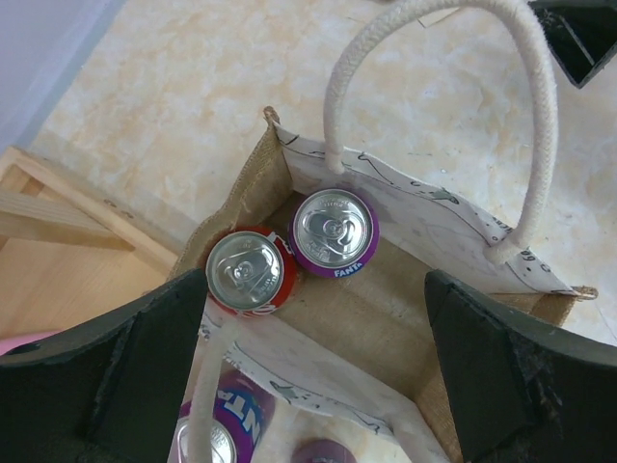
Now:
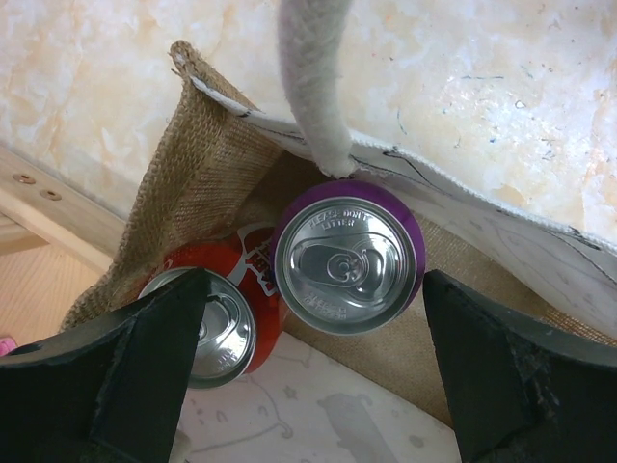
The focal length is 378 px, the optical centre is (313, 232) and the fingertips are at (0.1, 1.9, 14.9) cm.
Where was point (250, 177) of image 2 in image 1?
[275, 199]
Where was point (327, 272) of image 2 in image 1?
[323, 229]
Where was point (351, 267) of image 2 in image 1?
[337, 228]
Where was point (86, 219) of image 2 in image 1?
[150, 232]
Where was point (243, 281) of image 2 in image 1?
[275, 241]
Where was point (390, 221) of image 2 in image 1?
[361, 206]
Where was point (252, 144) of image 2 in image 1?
[283, 171]
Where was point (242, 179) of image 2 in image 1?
[271, 198]
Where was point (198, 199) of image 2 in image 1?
[254, 195]
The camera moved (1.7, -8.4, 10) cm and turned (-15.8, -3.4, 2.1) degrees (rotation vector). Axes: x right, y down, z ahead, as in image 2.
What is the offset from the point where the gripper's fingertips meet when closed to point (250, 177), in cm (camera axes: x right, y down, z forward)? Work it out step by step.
Match in image 1: (275, 199)
Lens distortion: small
Without the rotation = (275, 199) rotated by (15.8, 3.4, -2.1) degrees = (293, 90)
Disparity in y = 90 − 177 = -87 px
Pixels from centre = 90 − 232 = -142 px
Depth = (focal length × move down − pixels from centre × move ahead) / disparity = (378 × (-8.4) − (-142) × 10) / (-87) = (-3175.2 − (-1420)) / (-87) = -1755.2 / (-87) = 20.2 cm
Right of the camera = (x − centre x) × depth / focal length = (250 − 313) × 20.2 / 378 = -3.4 cm
Down from the camera = (y − centre y) × depth / focal length = (177 − 232) × 20.2 / 378 = -2.9 cm
Offset = (right, down, depth) − fingertips = (-3.4, -2.9, 20.2) − (0.1, 1.9, 14.9) = (-3.5, -4.8, 5.3) cm
Is that point where the fingertips would close? no
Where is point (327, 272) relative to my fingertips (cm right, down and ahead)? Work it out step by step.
Match in image 1: (323, 229)
Lens distortion: small
Without the rotation = (323, 229) rotated by (15.8, 3.4, -2.1) degrees = (344, 121)
Disparity in y = 121 − 272 = -151 px
Pixels from centre = 121 − 232 = -111 px
Depth = (focal length × move down − pixels from centre × move ahead) / disparity = (378 × (-8.4) − (-111) × 10) / (-151) = (-3175.2 − (-1110)) / (-151) = -2065.2 / (-151) = 13.7 cm
Right of the camera = (x − centre x) × depth / focal length = (327 − 313) × 13.7 / 378 = 0.5 cm
Down from the camera = (y − centre y) × depth / focal length = (272 − 232) × 13.7 / 378 = 1.4 cm
Offset = (right, down, depth) − fingertips = (0.5, 1.4, 13.7) − (0.1, 1.9, 14.9) = (0.4, -0.5, -1.2) cm
Is that point where the fingertips would close? maybe
